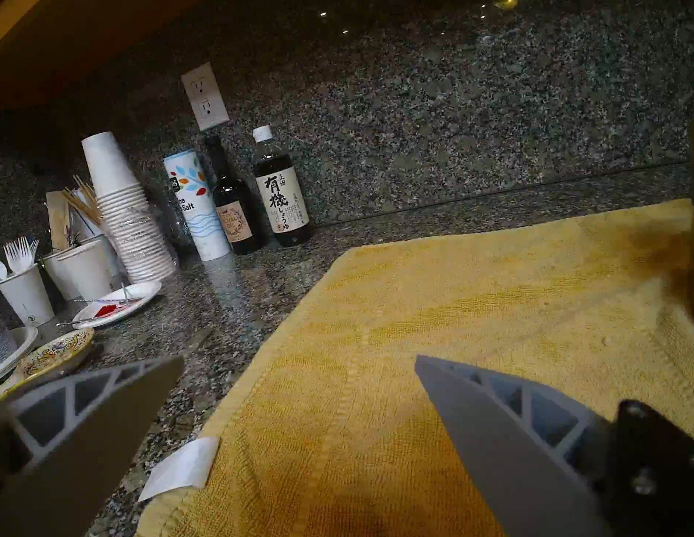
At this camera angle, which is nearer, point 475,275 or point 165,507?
point 165,507

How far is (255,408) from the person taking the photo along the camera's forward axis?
0.814 feet

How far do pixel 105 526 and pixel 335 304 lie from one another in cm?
26.5

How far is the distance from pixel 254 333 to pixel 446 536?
0.258 metres

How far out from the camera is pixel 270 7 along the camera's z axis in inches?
21.18

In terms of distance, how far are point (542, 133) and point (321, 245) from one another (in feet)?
1.265

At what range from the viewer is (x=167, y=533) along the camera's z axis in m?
0.162

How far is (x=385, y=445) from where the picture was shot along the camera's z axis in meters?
0.198

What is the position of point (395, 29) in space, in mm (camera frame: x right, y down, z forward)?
(81, -367, 525)

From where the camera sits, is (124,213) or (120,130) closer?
(124,213)

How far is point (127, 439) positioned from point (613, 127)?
0.695 m

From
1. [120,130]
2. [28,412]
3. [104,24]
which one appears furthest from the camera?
[120,130]

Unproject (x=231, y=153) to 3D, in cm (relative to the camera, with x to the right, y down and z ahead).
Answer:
(-21.7, -22.3, 65.9)

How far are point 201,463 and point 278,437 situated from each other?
5.0 centimetres

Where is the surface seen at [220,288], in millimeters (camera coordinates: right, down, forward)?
(-184, 30, 512)

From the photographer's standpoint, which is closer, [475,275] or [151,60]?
[475,275]

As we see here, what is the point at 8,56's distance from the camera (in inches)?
16.07

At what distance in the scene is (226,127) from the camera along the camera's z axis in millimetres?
638

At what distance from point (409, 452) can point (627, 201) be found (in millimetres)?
447

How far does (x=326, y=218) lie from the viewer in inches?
26.74

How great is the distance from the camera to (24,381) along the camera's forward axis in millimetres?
326

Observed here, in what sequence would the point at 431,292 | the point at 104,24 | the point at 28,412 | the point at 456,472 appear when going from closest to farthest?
the point at 28,412 < the point at 456,472 < the point at 431,292 < the point at 104,24

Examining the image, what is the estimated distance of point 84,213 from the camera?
65.2 cm
